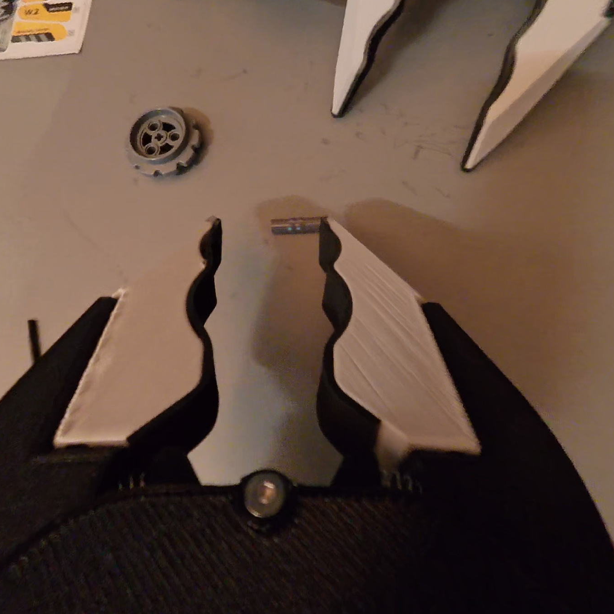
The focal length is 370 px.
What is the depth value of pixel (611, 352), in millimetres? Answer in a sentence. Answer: From where the picture was taken, pixel (611, 352) is about 162 mm away.
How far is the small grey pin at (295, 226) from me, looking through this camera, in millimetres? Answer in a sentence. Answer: Looking through the camera, the small grey pin at (295, 226) is about 171 mm away.
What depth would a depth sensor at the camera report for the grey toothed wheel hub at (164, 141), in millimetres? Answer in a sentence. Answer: The camera is separated from the grey toothed wheel hub at (164, 141) by 170 mm.
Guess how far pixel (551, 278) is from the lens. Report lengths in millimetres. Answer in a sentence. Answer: The camera is separated from pixel (551, 278) by 167 mm.
